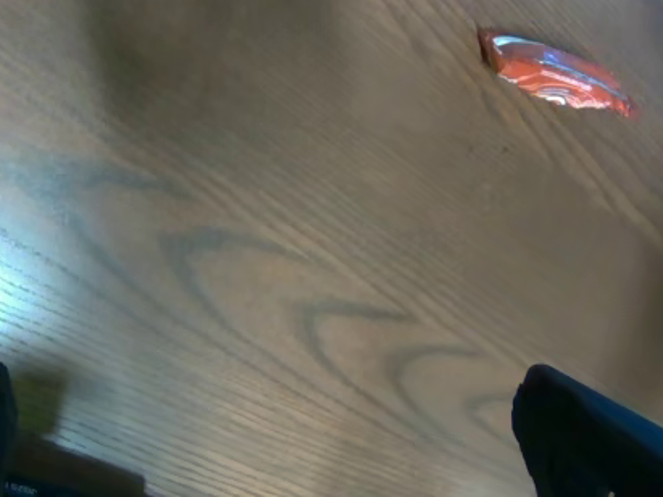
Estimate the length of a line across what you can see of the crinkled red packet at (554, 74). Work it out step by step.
Actual size ≈ 4.1 cm
Endpoints: (546, 98), (562, 53)
Size in the image = √((562 − 546)² + (98 − 53)²) = 48 px
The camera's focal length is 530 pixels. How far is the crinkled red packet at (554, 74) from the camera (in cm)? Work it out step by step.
Depth = focal length × actual size / size in the image = 530 × 4.1 / 48 = 45.3 cm
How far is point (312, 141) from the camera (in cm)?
38.0
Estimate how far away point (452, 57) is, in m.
0.417
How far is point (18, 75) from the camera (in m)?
0.306
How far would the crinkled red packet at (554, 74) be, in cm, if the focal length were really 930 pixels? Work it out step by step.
Depth = focal length × actual size / size in the image = 930 × 4.1 / 48 = 79.4 cm
